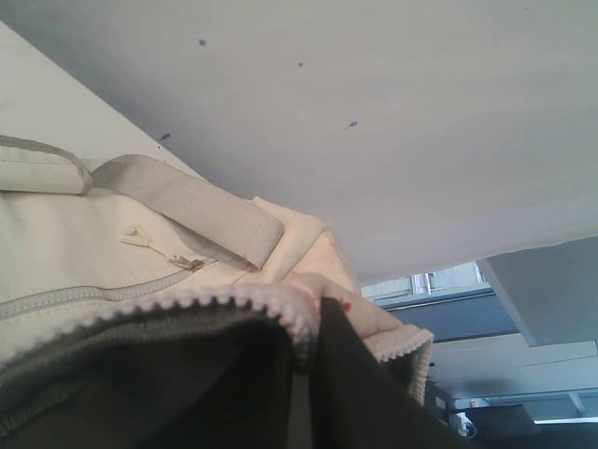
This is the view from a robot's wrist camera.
Measured point to point, the surface at (473,65) and the surface at (520,361) are 200.6 cm apart.
Measured point to point, the surface at (571,324) and the surface at (491,214) are 127.8 cm apart.
Measured point to point, the surface at (522,222) and the surface at (431,27) are 35.5 cm apart.
From the viewpoint of this photo, the surface at (491,214) is 61.2 cm away.
